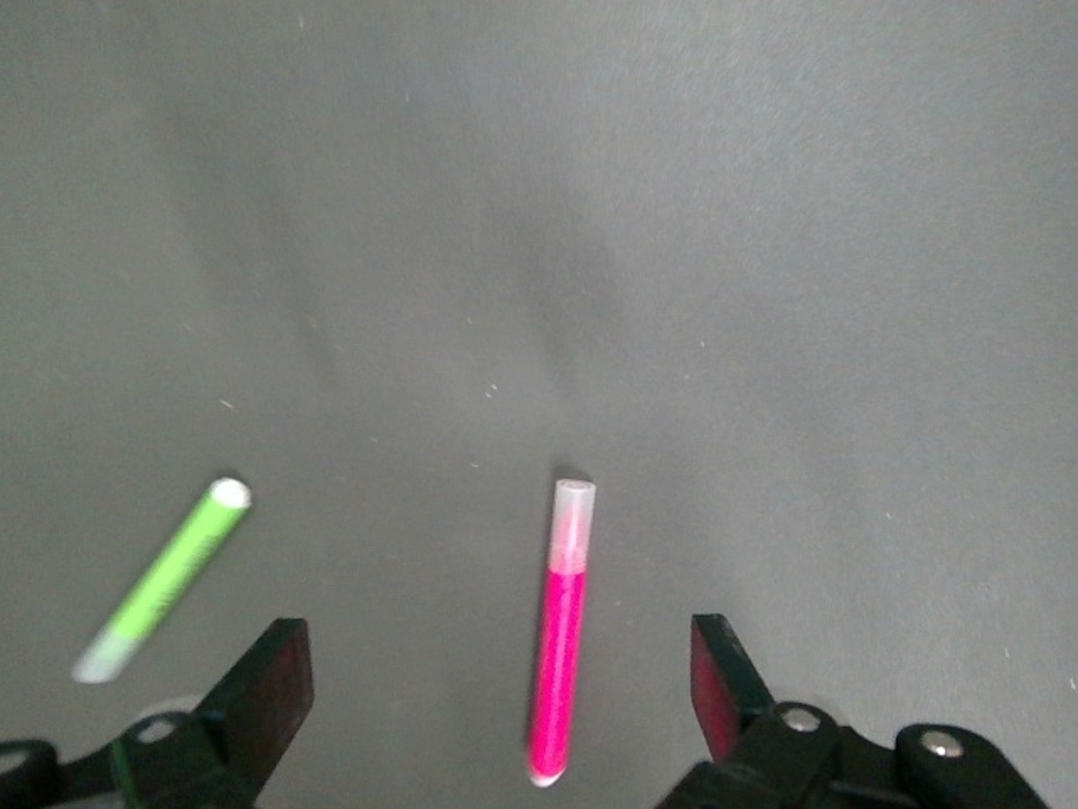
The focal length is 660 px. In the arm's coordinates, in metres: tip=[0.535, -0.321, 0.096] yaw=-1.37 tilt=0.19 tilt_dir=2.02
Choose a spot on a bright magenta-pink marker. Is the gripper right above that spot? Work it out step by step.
Bright magenta-pink marker: pixel (575, 496)
Going straight down, the gripper lands at: (564, 535)
Error right in the image ≈ 0.004 m
Error up in the image ≈ 0.016 m
Image right, in the arm's axes = (cos(yaw), sin(yaw)) = (cos(-1.37), sin(-1.37)) = (0.199, -0.980)
Image up, in the arm's axes = (-sin(yaw), cos(yaw)) = (0.980, 0.199)
Move = error right · image right + error up · image up = 0.004 · (0.199, -0.980) + 0.016 · (0.980, 0.199) = (0.016, -0.001) m
New position = tip + move = (0.535, -0.321) + (0.016, -0.001) = (0.551, -0.322) m
Length of the move = √(0.016² + (-0.001)²) = 0.016 m
Lined up (within 0.02 m)? 0.016 < 0.02, so yes
